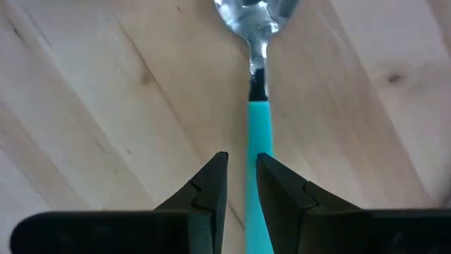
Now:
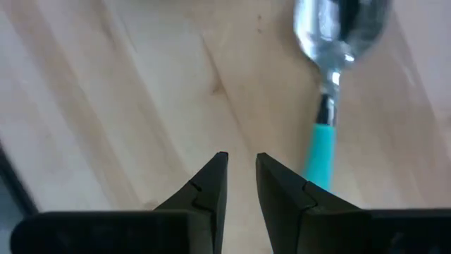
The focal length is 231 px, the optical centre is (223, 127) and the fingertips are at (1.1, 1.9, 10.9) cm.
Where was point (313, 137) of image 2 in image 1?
[250, 115]
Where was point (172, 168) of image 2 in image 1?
[116, 169]
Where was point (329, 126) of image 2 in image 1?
[264, 102]
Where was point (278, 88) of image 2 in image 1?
[208, 68]
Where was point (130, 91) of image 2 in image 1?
[54, 93]
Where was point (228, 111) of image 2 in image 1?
[162, 100]
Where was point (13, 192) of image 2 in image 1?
out of view
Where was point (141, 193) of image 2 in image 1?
[87, 198]
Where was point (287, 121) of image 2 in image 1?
[223, 103]
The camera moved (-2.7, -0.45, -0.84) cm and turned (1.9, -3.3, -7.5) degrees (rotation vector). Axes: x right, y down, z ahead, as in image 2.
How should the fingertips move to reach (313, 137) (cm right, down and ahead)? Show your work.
Same point in image 1: (250, 115)
Lens distortion: small
Corrected for the turn = (250, 115) rotated by (-1.9, 3.3, 7.5) degrees = (264, 127)
Shift in x = 264 - 313 = -49 px
Pixels from centre = 264 - 223 = 41 px
Depth = (focal length * move right - pixels from centre * move ahead) / shift = (231 * (-2.7) - 41 * (-0.84)) / (-49) = (-623.7 - (-34.44)) / (-49) = -589.26 / (-49) = 12.0 cm
Right of the camera = (x - centre x) * depth / focal length = (313 - 223) * 12.0 / 231 = 4.7 cm
Down from the camera = (y - centre y) * depth / focal length = (137 - 127) * 12.0 / 231 = 0.5 cm
From the fingertips = (right, down, depth) - fingertips = (4.7, 0.5, 12.0) - (1.1, 1.9, 10.9) = (3.6, -1.4, 1.1) cm
Between the fingers? maybe
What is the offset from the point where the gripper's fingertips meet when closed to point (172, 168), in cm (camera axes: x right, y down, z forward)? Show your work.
Same point in image 1: (116, 169)
Lens distortion: small
Corrected for the turn = (116, 169) rotated by (-1.9, 3.3, 7.5) degrees = (126, 163)
Shift in x = 126 - 172 = -46 px
Pixels from centre = 126 - 223 = -97 px
Depth = (focal length * move right - pixels from centre * move ahead) / shift = (231 * (-2.7) - (-97) * (-0.84)) / (-46) = (-623.7 - 81.48) / (-46) = -705.18 / (-46) = 15.3 cm
Right of the camera = (x - centre x) * depth / focal length = (172 - 223) * 15.3 / 231 = -3.4 cm
Down from the camera = (y - centre y) * depth / focal length = (168 - 127) * 15.3 / 231 = 2.7 cm
From the fingertips = (right, down, depth) - fingertips = (-3.4, 2.7, 15.3) - (1.1, 1.9, 10.9) = (-4.5, 0.8, 4.4) cm
Between the fingers? no
